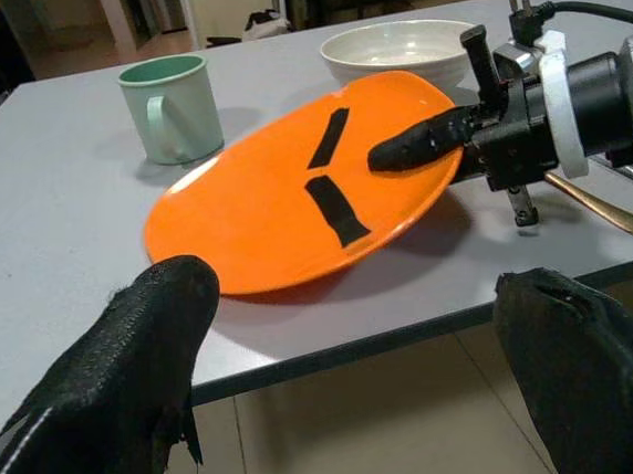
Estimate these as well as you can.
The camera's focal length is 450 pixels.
Seen from the camera, the gold spoon located at x=601, y=206 lies at a depth of 29.4 cm.
From the lens, the surface at x=53, y=378 is about 6.2 cm away.
The surface at x=508, y=141 sits 22.7 cm from the camera.
The estimated depth of the surface at x=120, y=364 from the camera is 6.2 cm.
As for the surface at x=564, y=378 and the surface at x=504, y=463, the farther away is the surface at x=504, y=463.
